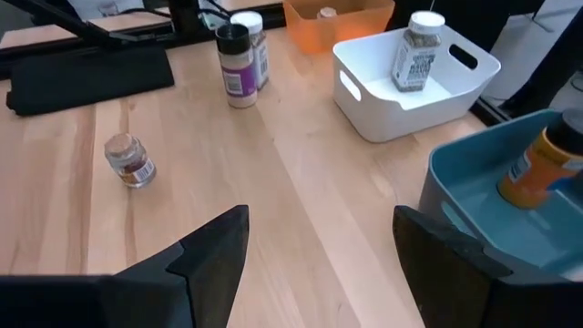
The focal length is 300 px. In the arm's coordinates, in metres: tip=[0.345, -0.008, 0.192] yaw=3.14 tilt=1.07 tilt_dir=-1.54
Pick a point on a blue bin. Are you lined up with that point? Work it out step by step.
Blue bin: pixel (492, 200)
Where the gripper would land if it went straight down: below the picture
Error right in the picture ≈ 0.208 m
Error up in the picture ≈ 0.136 m
Picture right, in the arm's axes = (cos(yaw), sin(yaw)) = (cos(3.14), sin(3.14)) = (-1.000, 0.002)
Picture up, in the arm's axes = (-sin(yaw), cos(yaw)) = (-0.002, -1.000)
Move = error right × picture right + error up × picture up = 0.208 × (-1.000, 0.002) + 0.136 × (-0.002, -1.000) = (-0.208, -0.136) m
Goal = tip + move = (0.345, -0.008) + (-0.208, -0.136) = (0.137, -0.144) m
Distance to move = √((-0.208)² + (-0.136)²) = 0.249 m
Lined up (within 0.02 m)? 0.249 ≥ 0.02, so no
